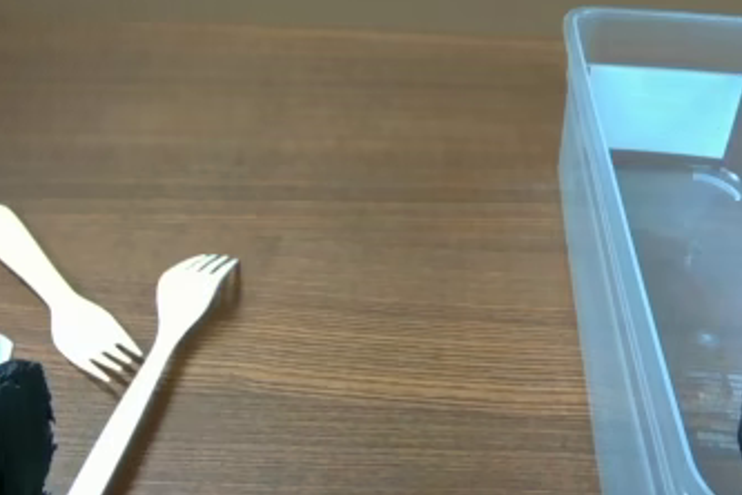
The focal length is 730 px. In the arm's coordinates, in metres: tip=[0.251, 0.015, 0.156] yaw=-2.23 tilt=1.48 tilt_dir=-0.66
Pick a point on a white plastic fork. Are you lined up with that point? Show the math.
White plastic fork: at (188, 284)
Where the gripper would land if it went straight down: below the image
Offset right in the image ≈ -0.093 m
Offset up in the image ≈ 0.184 m
Image right, in the arm's axes = (cos(yaw), sin(yaw)) = (cos(-2.23), sin(-2.23)) = (-0.612, -0.790)
Image up, in the arm's axes = (-sin(yaw), cos(yaw)) = (0.790, -0.612)
Move = offset right × image right + offset up × image up = -0.093 × (-0.612, -0.790) + 0.184 × (0.790, -0.612) = (0.202, -0.039) m
Goal = tip + move = (0.251, 0.015) + (0.202, -0.039) = (0.453, -0.024) m
Distance to move = √(0.202² + (-0.039)²) = 0.206 m
Lined up (within 0.02 m)? 0.206 ≥ 0.02, so no
